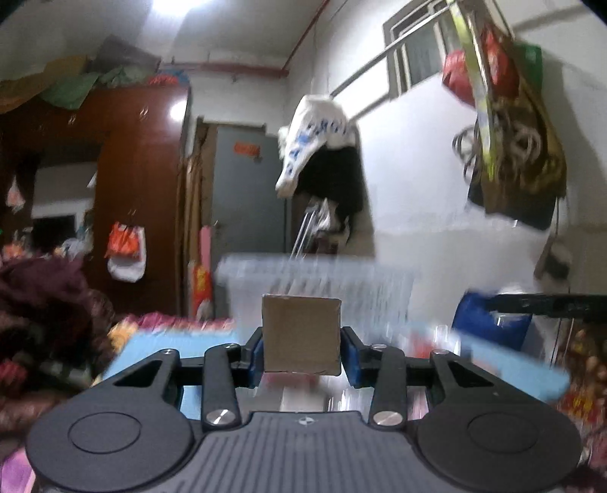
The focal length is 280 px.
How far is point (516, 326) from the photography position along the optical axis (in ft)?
1.857

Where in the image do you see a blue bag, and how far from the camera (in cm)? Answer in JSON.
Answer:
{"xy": [489, 319], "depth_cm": 67.0}

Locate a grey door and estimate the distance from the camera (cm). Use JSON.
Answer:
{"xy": [247, 190], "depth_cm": 268.9}

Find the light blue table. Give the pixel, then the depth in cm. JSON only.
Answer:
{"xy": [144, 345], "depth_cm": 36.0}

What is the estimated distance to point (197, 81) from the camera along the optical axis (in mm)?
2537

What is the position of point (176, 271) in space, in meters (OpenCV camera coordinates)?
(-1.081, 0.016, 2.258)

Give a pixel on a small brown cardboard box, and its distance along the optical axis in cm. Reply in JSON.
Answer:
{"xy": [302, 334], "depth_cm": 12.6}

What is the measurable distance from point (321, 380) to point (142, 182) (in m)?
2.409

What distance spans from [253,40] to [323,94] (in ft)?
4.233

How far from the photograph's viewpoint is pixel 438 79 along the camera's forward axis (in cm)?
88.4

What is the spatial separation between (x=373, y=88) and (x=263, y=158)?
1.608m

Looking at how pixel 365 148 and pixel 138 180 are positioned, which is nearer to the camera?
pixel 365 148

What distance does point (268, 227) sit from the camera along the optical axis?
111.51 inches

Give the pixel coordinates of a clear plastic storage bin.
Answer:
(319, 281)

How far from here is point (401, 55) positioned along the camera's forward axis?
3.809 ft

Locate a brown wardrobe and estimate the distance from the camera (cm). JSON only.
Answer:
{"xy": [125, 182], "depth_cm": 197.8}

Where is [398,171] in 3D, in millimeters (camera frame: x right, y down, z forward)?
(443, -458, 1212)

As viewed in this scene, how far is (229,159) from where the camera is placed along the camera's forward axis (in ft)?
8.458

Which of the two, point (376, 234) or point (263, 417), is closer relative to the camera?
point (263, 417)

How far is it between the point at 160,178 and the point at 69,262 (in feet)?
5.194

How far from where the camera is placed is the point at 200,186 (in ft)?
8.626

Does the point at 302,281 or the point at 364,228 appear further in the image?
the point at 364,228

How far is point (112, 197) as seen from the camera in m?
1.950
